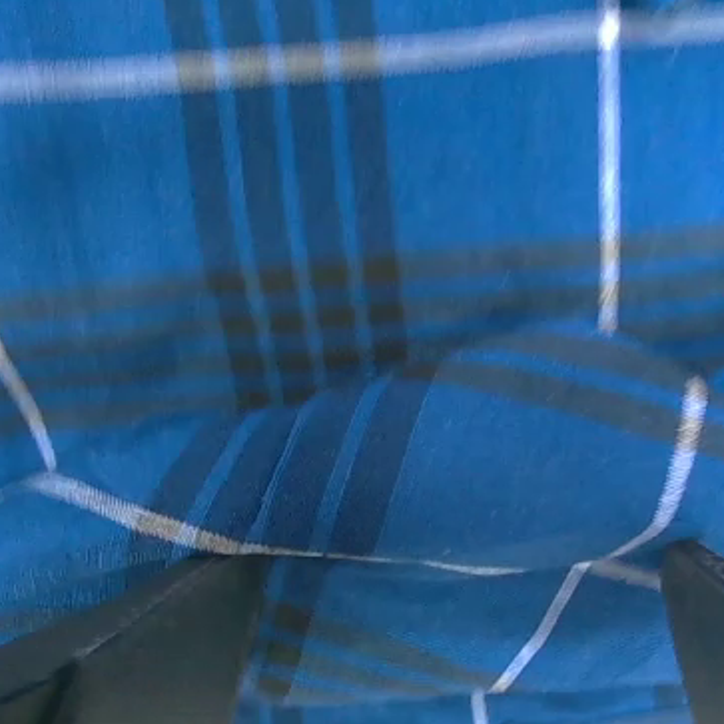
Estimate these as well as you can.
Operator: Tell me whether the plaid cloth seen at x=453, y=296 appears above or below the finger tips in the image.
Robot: above
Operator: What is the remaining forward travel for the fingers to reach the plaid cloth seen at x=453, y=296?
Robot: 0.048 metres
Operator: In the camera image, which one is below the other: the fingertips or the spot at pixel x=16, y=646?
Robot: the spot at pixel x=16, y=646
